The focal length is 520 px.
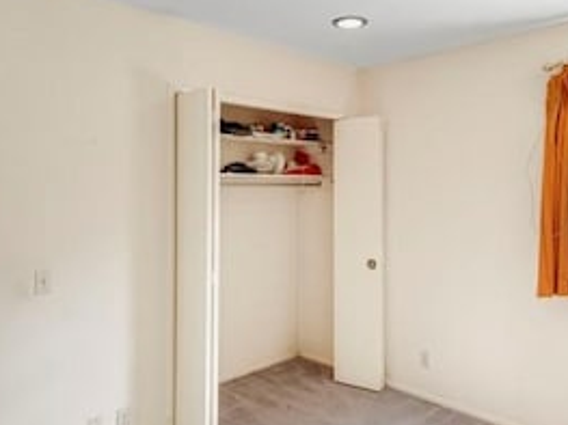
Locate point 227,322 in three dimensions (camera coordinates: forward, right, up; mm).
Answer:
(3924, -415, -816)

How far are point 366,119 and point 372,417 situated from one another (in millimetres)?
1977

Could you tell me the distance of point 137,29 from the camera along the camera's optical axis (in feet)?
8.57

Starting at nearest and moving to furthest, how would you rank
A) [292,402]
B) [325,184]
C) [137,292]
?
1. [137,292]
2. [292,402]
3. [325,184]

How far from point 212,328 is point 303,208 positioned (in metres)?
1.89

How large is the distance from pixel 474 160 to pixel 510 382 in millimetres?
1353

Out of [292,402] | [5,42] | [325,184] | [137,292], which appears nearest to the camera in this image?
[5,42]

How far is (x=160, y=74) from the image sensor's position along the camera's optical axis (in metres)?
2.72

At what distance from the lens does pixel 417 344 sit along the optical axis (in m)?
3.59

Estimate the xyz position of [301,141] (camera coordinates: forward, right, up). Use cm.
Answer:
(390, 13, 54)

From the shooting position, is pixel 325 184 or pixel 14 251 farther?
pixel 325 184

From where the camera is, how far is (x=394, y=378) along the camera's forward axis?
3748 millimetres

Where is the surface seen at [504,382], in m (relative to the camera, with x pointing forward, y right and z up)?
(3.16, 1.33, -1.02)

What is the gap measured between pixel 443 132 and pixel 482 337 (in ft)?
4.32

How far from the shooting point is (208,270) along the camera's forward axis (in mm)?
2621

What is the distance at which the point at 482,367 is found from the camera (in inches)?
128

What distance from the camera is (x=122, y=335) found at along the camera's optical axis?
2637mm

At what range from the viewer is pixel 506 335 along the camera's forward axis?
3.14 meters

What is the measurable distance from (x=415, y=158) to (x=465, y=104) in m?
0.48

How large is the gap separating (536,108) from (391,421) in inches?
80.6

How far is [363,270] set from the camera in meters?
3.77

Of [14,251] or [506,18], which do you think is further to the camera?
[506,18]

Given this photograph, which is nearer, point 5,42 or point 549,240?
point 5,42
